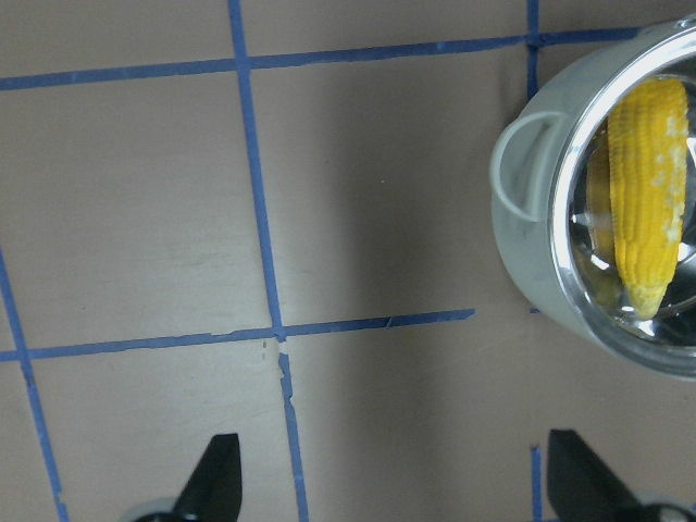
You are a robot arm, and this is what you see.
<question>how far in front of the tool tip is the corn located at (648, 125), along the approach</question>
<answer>It's 8.3 inches.</answer>
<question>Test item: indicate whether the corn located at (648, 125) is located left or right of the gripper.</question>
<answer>The answer is right.</answer>
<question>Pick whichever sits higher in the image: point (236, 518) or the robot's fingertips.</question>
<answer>In the image, the robot's fingertips appear higher than point (236, 518).</answer>
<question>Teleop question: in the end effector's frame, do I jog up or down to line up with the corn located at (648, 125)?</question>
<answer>Shift up.</answer>
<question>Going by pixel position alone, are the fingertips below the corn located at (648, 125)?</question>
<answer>Yes.</answer>
